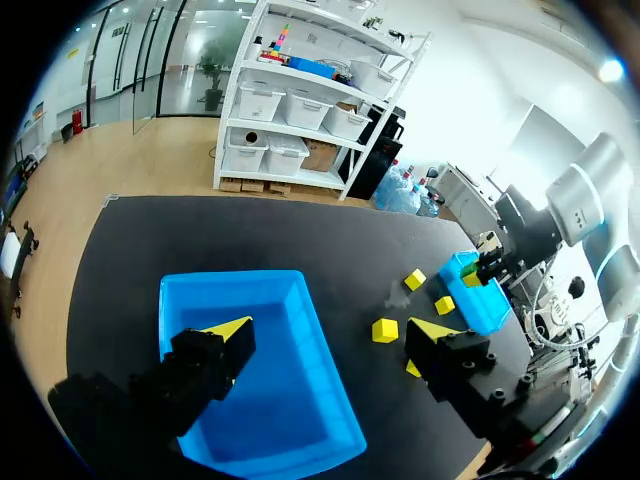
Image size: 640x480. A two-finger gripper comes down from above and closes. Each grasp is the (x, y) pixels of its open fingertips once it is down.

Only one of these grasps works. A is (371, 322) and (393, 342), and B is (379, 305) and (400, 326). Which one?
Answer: A

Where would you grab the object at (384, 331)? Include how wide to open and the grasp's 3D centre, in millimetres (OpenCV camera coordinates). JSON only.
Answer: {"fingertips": [[369, 314], [393, 352]], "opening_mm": 77, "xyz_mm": [84, 144, 312]}

